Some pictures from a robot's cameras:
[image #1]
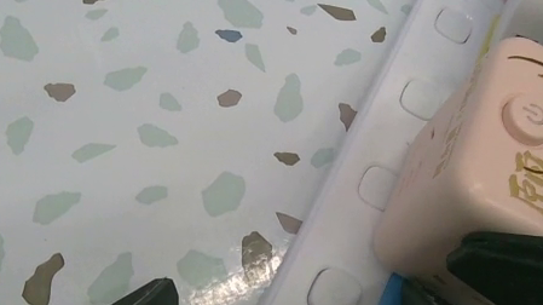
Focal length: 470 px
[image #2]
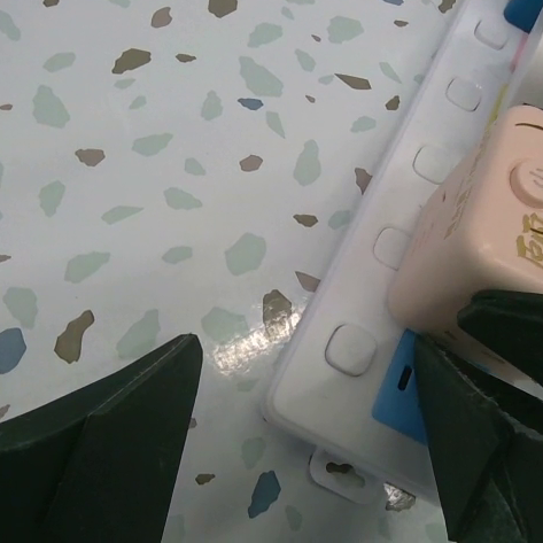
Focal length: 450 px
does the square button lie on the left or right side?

right

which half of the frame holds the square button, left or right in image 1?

right

